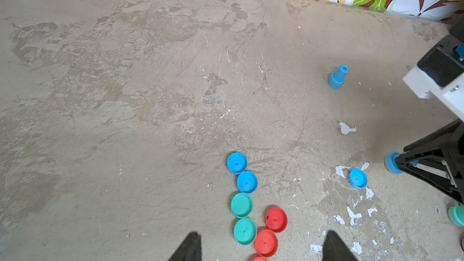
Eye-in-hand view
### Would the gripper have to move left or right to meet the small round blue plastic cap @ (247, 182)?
Looks like left.

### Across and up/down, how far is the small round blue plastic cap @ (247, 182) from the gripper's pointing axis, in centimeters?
It's 2.1cm left and 11.9cm down.

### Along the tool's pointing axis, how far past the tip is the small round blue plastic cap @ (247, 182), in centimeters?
Approximately 16.4cm.

